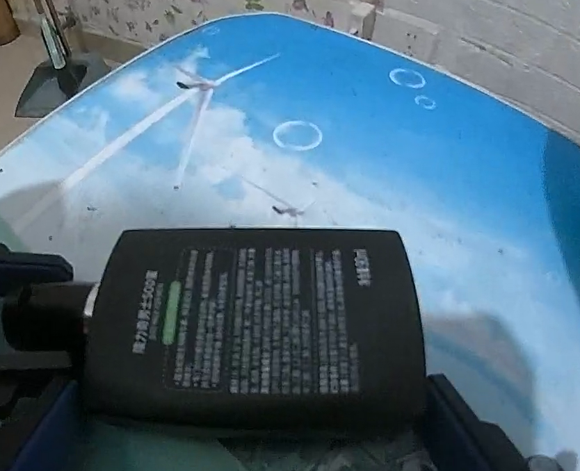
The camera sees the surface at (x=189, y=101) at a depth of 203mm.
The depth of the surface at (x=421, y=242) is 154mm.
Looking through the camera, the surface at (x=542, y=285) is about 143mm away.
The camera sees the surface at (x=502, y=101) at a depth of 212mm.
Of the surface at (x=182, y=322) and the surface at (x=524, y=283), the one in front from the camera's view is the surface at (x=182, y=322).
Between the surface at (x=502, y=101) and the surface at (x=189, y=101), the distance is 171mm.
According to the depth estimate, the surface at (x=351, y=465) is 106mm from the camera.
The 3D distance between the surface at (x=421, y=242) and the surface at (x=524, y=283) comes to 44mm.
